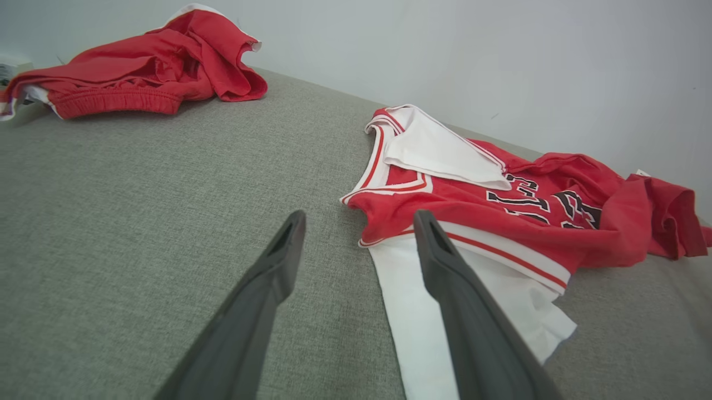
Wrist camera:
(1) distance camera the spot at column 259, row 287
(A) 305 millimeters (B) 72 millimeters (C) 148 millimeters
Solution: (B)
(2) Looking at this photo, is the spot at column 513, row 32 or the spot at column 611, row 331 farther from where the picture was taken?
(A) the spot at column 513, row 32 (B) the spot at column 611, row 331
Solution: (A)
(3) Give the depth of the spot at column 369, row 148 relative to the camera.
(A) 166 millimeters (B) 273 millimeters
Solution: (B)
